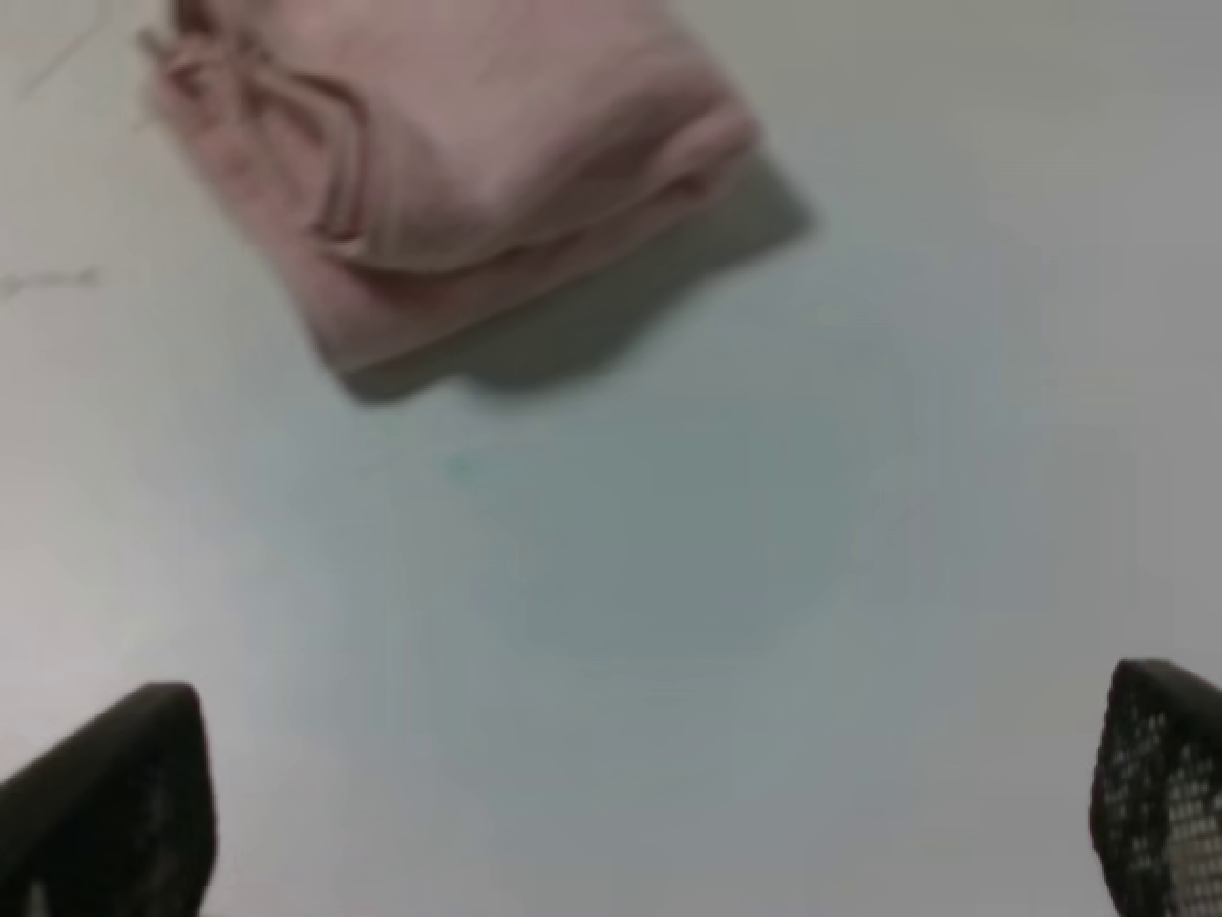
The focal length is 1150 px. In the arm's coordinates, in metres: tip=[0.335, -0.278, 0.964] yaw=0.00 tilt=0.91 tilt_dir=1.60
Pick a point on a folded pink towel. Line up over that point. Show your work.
Folded pink towel: at (461, 172)
Where the gripper would land: below the image
Error right in the image ≈ -0.060 m
Error up in the image ≈ 0.248 m
Image right, in the arm's axes = (cos(yaw), sin(yaw)) = (cos(0.00), sin(0.00)) = (1.000, 0.000)
Image up, in the arm's axes = (-sin(yaw), cos(yaw)) = (0.000, 1.000)
Move = error right × image right + error up × image up = -0.060 × (1.000, 0.000) + 0.248 × (0.000, 1.000) = (-0.060, 0.248) m
Target = tip + move = (0.335, -0.278) + (-0.060, 0.248) = (0.275, -0.030) m
Distance to move = √((-0.060)² + 0.248²) = 0.255 m
Lined up already (within 0.02 m)? 0.255 ≥ 0.02, so no
